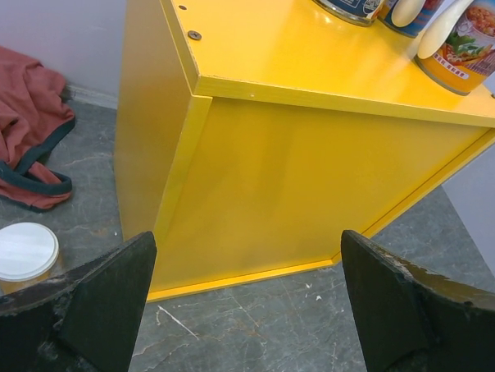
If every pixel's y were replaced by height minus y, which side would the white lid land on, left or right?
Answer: Left.
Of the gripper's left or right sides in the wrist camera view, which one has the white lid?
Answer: Left.
